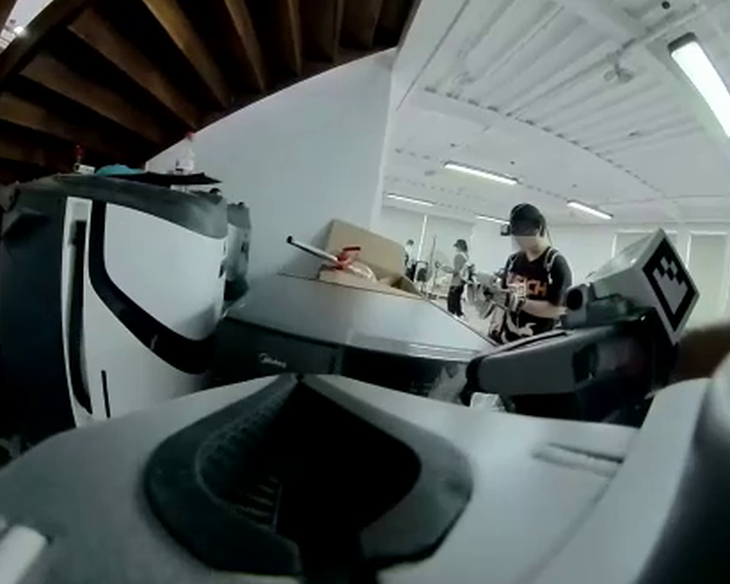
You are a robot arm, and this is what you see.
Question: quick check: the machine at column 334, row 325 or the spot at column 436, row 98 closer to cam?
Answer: The machine at column 334, row 325.

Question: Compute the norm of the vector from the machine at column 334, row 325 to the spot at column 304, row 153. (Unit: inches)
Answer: Around 62 inches.

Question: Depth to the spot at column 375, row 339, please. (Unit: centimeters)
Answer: Around 52 centimeters.

